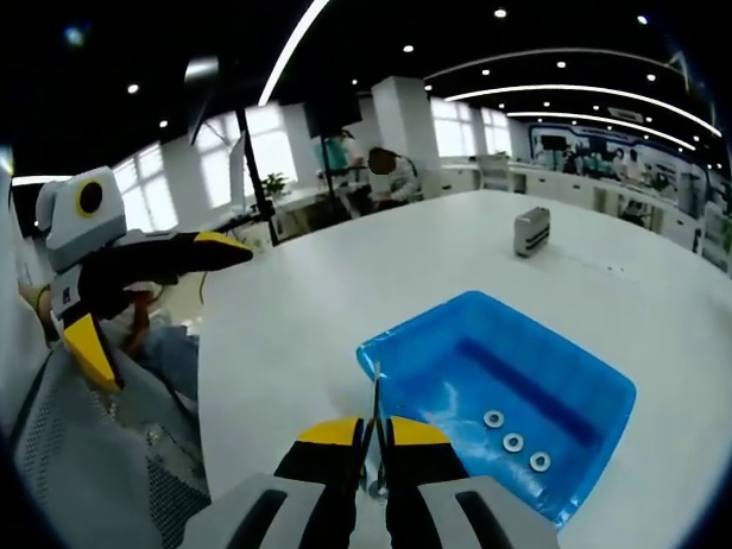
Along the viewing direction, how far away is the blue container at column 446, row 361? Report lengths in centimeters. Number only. 20
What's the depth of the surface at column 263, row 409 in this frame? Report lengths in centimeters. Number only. 19
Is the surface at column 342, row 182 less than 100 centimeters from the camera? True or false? false
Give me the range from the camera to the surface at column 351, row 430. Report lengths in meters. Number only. 0.08
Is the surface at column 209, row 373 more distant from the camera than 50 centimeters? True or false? false
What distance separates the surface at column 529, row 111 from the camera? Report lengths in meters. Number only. 4.22
